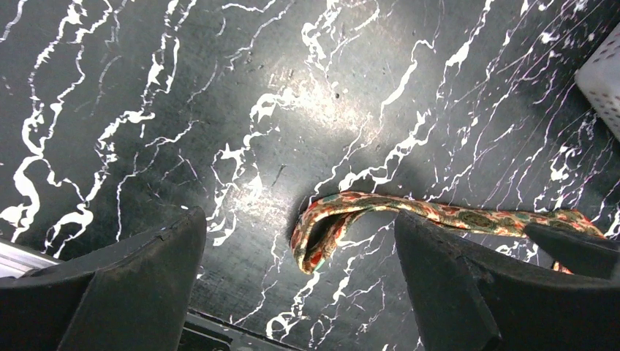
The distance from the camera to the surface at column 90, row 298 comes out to 6.9 cm.
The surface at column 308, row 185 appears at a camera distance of 30.1 cm.
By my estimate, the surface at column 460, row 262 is 8.7 cm from the camera.
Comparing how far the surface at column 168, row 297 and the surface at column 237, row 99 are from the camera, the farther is the surface at column 237, row 99.
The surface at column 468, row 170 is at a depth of 33.4 cm.
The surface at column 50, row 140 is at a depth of 24.9 cm.
